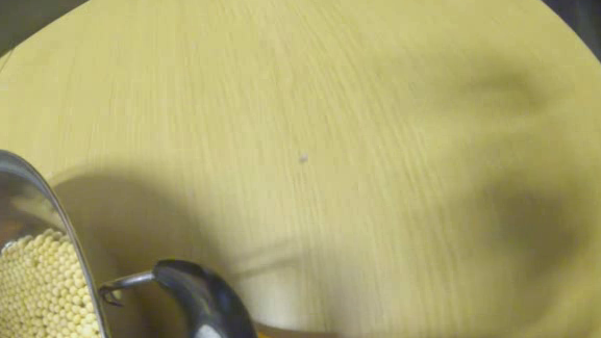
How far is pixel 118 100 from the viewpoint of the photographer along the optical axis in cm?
22.7

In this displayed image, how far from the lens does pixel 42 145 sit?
230mm

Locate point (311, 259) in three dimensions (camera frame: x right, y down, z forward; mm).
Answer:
(7, 47, 152)

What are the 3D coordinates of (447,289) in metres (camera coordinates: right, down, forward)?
(0.073, 0.057, 0.135)

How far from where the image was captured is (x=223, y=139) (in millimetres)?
190

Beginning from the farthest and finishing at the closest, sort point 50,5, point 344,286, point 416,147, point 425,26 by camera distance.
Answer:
point 50,5 > point 425,26 > point 416,147 > point 344,286

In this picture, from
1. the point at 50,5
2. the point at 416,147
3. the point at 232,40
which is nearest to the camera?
the point at 416,147

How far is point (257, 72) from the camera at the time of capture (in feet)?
0.683

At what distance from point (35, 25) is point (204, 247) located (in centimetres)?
45.7

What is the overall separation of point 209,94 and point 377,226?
13.8 centimetres

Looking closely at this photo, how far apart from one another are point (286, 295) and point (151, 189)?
106mm

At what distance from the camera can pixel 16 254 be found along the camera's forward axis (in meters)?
0.169

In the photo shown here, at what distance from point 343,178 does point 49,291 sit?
0.196 metres

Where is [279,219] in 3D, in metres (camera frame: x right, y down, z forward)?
(-0.010, 0.028, 0.163)

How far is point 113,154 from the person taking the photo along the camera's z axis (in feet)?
0.667

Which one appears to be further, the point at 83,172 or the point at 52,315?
the point at 83,172

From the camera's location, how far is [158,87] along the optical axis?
22.2cm

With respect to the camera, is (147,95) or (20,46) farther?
(20,46)

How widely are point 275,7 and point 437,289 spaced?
235 mm

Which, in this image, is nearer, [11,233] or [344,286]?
[344,286]

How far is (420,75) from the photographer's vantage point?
186 millimetres

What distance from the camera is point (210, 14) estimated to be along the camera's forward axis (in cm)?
24.9
